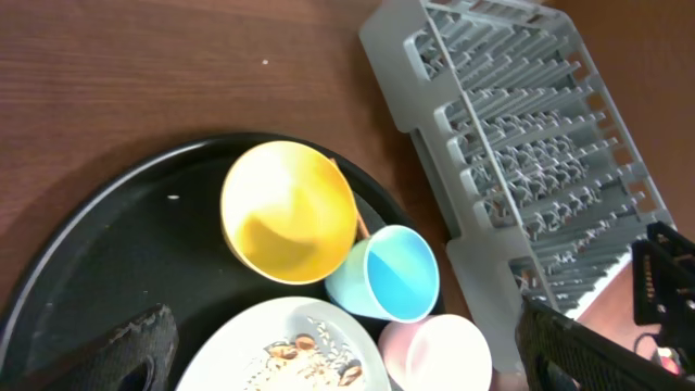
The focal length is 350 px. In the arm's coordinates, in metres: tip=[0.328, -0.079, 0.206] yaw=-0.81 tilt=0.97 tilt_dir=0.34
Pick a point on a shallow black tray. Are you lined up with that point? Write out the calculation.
Shallow black tray: at (136, 254)
Where the gripper would land if lowered straight down: (200, 333)
Error right in the picture ≈ -0.055 m
Error up in the picture ≈ 0.052 m
Picture right, in the arm's axes = (cos(yaw), sin(yaw)) = (cos(-0.81), sin(-0.81)) = (0.689, -0.724)
Picture up, in the arm's axes = (-sin(yaw), cos(yaw)) = (0.724, 0.689)
Move = error right × picture right + error up × picture up = -0.055 × (0.689, -0.724) + 0.052 × (0.724, 0.689) = (0.000, 0.076) m
Target = tip + move = (0.328, -0.079) + (0.000, 0.076) = (0.328, -0.003) m
Distance to move = √(0.000² + 0.076²) = 0.076 m
Lined up (within 0.02 m)? 0.076 ≥ 0.02, so no
